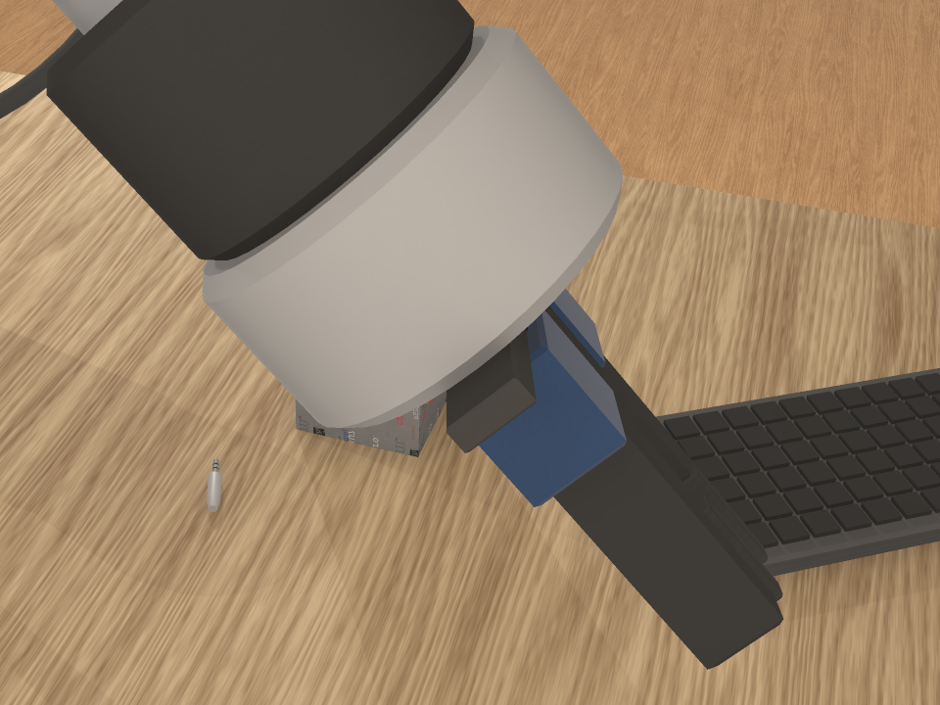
From where the picture was taken, the plug at [213, 487] is about 79.6 centimeters away.
Seen from the camera, the point at [895, 287] lies further off than the point at [241, 50] by about 77.2 centimeters.
Relative to the camera, the point at [773, 564] sits at a depth of 76.4 centimeters.
Comparing the point at [288, 597] with the point at [472, 1], the object at greater depth is the point at [472, 1].
Between the point at [591, 536] and the point at [923, 84], the one lying at greater depth is the point at [923, 84].
